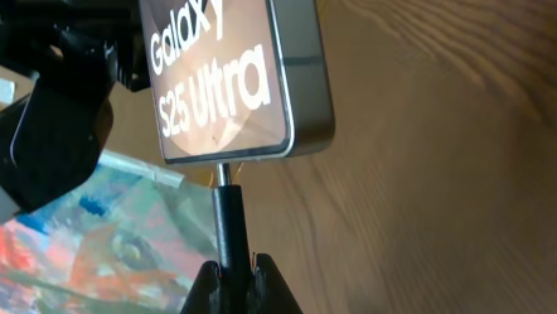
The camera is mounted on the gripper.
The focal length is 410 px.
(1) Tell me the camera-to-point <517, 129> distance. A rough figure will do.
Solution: ~30 cm
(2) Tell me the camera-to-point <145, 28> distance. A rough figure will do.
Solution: ~12 cm
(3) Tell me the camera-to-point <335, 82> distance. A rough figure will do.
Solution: ~59 cm
